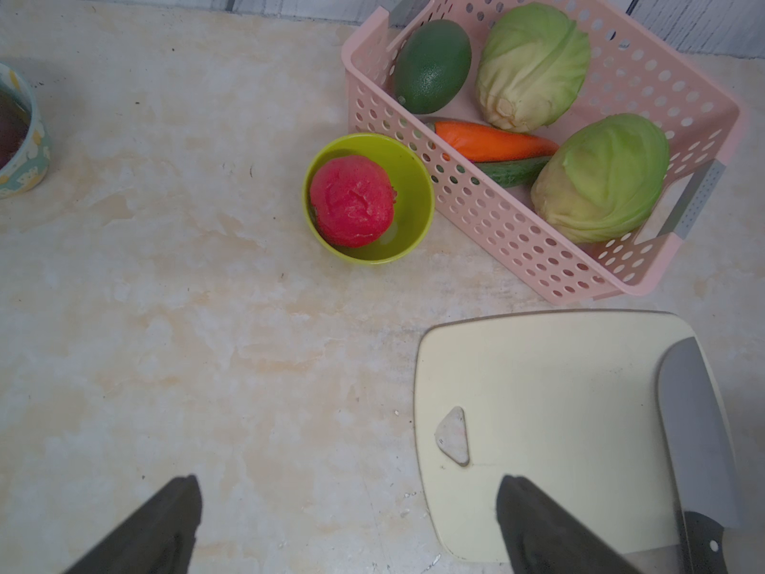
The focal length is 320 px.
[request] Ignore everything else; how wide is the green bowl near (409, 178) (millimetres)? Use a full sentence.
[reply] Side to side, the width of the green bowl near (409, 178) is about 110 mm.
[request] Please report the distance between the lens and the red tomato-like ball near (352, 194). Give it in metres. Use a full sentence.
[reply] In this image, the depth of the red tomato-like ball near (352, 194) is roughly 0.245 m.
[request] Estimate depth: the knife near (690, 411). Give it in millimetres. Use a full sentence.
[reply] The camera is separated from the knife near (690, 411) by 294 mm.
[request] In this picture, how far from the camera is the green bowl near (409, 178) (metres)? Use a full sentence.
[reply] Seen from the camera, the green bowl near (409, 178) lies at a depth of 0.281 m.
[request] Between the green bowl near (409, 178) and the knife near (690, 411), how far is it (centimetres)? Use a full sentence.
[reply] Between the knife near (690, 411) and the green bowl near (409, 178), the distance is 32.5 cm.
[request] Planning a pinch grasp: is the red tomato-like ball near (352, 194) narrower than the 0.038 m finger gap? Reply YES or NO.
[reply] NO
